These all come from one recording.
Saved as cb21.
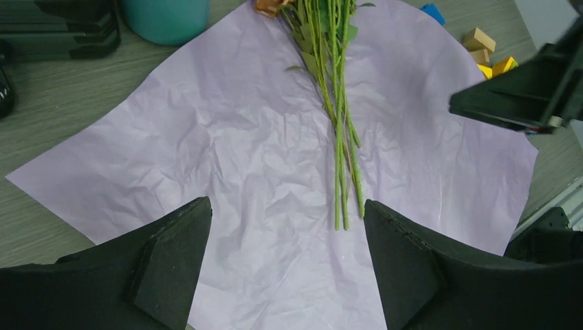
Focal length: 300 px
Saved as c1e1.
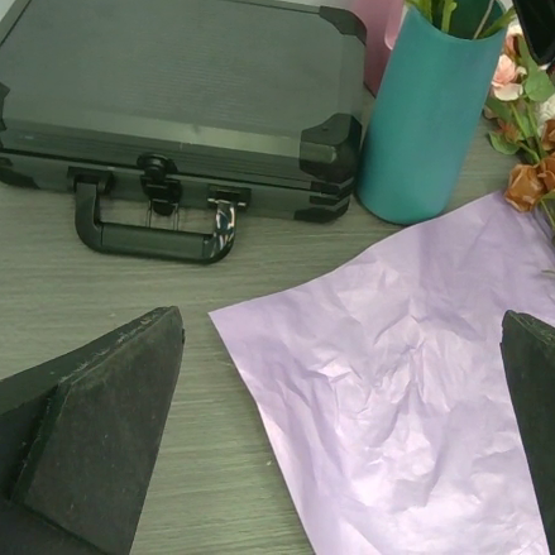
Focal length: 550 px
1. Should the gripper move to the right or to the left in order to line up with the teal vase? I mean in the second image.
right
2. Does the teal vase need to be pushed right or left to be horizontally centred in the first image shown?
right
